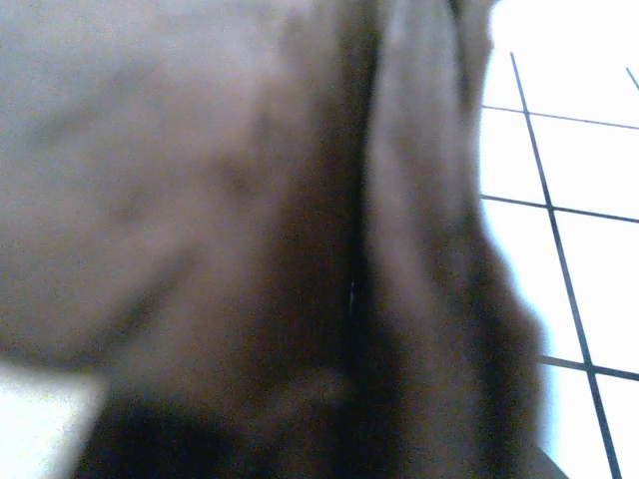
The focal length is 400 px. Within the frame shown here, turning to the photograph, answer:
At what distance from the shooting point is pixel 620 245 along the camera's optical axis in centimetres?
21.8

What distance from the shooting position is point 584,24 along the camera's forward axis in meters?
0.356

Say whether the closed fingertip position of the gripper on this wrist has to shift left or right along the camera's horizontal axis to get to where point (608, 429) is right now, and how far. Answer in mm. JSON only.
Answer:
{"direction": "right", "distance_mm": 115}

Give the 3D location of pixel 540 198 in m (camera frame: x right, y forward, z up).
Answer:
(0.135, 0.239, 0.028)

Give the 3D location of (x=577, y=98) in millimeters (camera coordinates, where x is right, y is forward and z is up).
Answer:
(206, 311, 116)

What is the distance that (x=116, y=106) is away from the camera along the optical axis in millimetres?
278

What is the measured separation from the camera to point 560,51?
0.360 metres

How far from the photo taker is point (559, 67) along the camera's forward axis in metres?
0.341

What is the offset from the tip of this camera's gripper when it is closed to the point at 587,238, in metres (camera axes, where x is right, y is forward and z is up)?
(0.149, 0.127, 0.038)

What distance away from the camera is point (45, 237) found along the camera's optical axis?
0.205 meters

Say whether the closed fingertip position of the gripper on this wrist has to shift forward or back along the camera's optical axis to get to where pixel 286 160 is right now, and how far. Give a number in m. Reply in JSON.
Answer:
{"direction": "forward", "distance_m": 0.144}

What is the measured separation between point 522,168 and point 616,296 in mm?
97

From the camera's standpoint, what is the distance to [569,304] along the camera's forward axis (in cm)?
19.3

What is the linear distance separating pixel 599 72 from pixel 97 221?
409 millimetres

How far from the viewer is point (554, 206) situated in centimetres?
23.5

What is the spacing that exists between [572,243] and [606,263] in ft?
0.062

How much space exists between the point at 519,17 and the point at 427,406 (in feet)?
1.351

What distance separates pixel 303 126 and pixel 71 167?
0.479 ft

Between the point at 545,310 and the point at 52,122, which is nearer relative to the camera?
the point at 545,310

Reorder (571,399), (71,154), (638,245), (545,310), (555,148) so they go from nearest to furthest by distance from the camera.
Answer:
(571,399) < (545,310) < (638,245) < (71,154) < (555,148)

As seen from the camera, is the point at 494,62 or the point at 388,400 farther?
the point at 494,62

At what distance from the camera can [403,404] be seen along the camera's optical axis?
7.1 centimetres

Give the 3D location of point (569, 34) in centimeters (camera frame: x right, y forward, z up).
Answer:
(23.3, 36.3, 19.5)

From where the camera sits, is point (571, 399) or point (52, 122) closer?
point (571, 399)

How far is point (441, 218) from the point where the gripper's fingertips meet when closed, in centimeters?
15.6

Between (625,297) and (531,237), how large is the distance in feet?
0.172

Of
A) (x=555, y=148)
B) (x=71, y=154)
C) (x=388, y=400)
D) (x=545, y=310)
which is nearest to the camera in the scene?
(x=388, y=400)
